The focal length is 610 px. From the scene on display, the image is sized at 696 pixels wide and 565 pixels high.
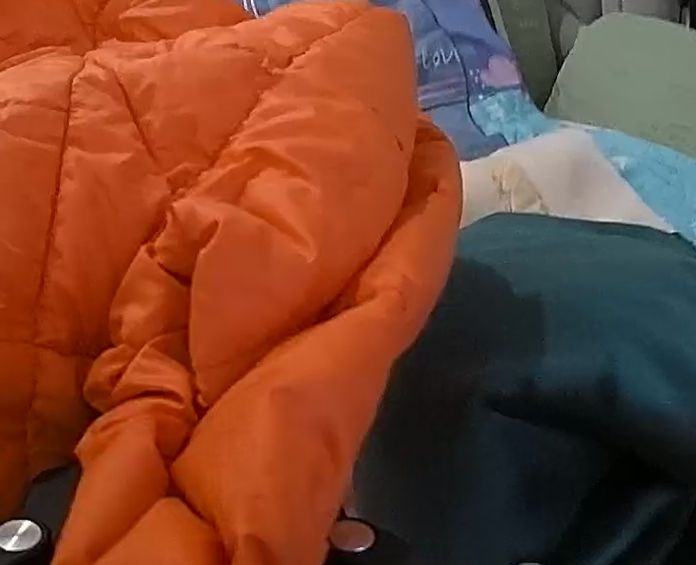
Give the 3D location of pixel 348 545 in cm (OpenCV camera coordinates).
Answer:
(0.2, 3.7, 8.0)

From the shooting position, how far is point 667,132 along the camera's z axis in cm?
71.9

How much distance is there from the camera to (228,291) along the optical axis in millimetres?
85

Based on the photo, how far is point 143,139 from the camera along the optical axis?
10.8 cm

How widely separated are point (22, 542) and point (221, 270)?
0.157 feet

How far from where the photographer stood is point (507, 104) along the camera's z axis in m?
0.879

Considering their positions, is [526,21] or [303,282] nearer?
[303,282]

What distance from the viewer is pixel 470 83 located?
2.951 ft

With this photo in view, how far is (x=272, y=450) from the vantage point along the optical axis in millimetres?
72

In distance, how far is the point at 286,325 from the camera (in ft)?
0.289

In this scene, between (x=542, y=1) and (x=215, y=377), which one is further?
(x=542, y=1)

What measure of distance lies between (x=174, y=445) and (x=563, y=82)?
1009 mm

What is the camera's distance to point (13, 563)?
6.4cm

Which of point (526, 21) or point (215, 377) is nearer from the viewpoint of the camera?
point (215, 377)

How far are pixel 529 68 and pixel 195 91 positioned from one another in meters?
1.082

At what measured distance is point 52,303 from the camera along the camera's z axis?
9.4 centimetres

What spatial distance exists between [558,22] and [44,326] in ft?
4.189

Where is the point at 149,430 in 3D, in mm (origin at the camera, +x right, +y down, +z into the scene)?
(-27, 21, 78)

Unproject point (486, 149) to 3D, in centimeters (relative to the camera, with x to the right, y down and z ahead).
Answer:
(20.2, -18.3, 83.1)

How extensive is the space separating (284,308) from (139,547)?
39 millimetres

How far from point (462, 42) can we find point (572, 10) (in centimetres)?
43.4
